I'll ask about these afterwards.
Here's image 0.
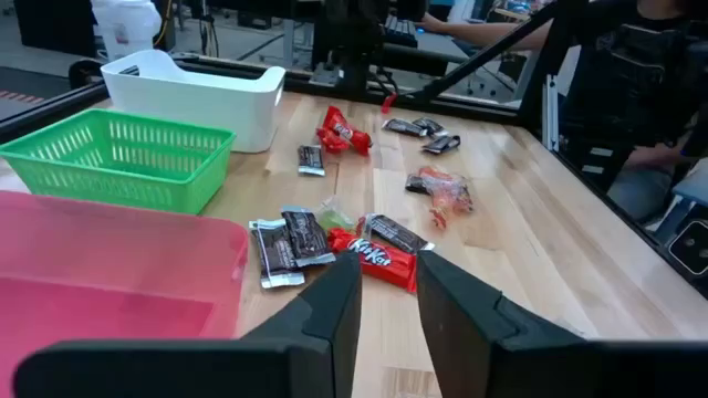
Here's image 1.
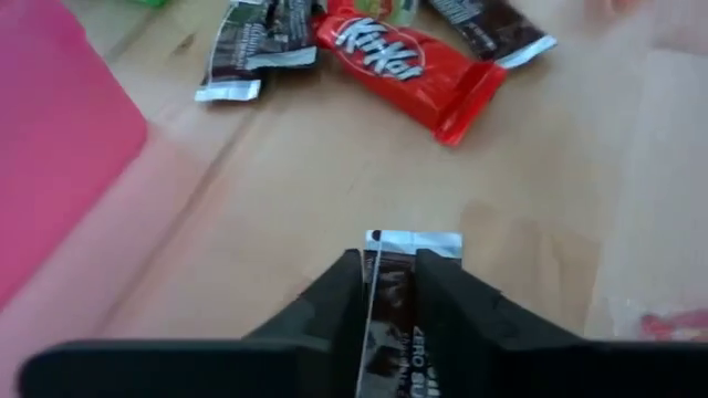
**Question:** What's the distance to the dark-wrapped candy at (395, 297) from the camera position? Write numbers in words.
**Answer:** nine centimetres

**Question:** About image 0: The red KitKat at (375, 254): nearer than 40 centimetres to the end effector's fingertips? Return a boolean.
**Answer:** true

